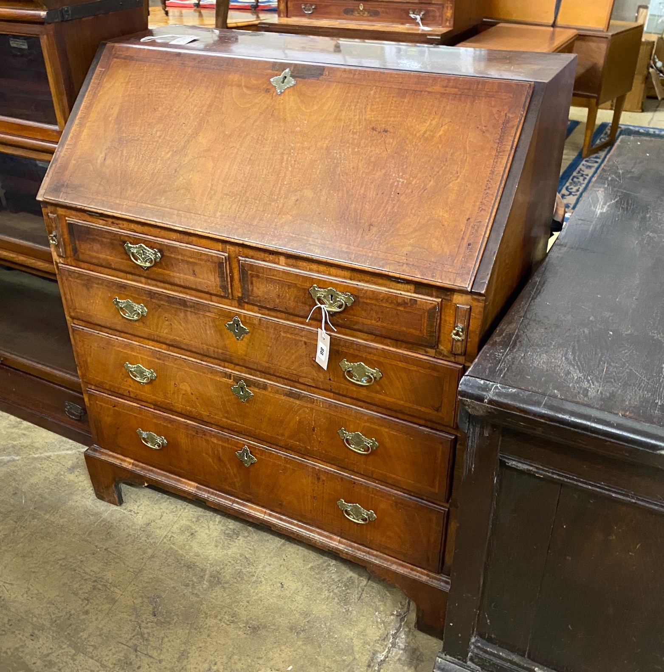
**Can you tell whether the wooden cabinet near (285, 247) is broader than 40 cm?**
Yes

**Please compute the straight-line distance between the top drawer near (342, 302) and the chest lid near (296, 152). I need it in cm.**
roughly 31.3 cm

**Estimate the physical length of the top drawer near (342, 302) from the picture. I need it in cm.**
It's 40.0 cm long.

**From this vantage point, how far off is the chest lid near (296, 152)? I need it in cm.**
The camera is 199.3 cm from the chest lid near (296, 152).

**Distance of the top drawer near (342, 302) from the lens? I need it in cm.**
Looks like 192.7 cm.

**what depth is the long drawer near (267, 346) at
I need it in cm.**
About 208.5 cm.

